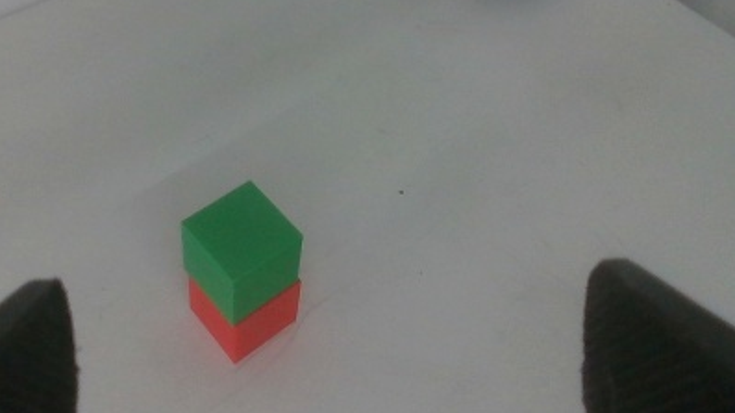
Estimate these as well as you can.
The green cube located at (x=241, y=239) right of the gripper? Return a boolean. False
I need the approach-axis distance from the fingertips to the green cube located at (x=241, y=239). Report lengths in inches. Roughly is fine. 12
